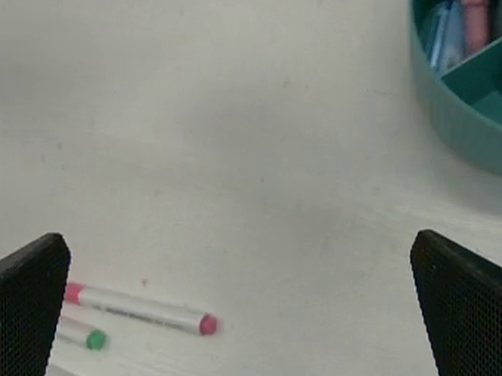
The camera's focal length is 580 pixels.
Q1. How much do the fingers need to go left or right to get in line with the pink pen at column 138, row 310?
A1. 0.066 m left.

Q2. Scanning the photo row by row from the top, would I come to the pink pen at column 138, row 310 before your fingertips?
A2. No.

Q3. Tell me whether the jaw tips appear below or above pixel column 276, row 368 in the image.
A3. Above.

